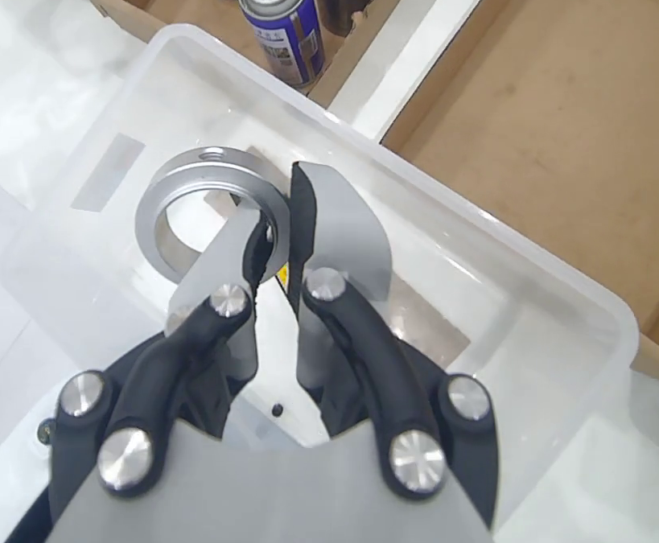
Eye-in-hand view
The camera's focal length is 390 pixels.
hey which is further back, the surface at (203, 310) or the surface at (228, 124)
The surface at (228, 124).

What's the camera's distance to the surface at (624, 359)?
18.6 centimetres.

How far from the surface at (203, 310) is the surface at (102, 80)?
33.6 centimetres.

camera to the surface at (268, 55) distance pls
24.5 centimetres.

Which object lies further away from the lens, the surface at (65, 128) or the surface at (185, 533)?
The surface at (65, 128).

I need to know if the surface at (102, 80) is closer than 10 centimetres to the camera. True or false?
False.

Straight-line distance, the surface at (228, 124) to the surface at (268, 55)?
6.9 centimetres.

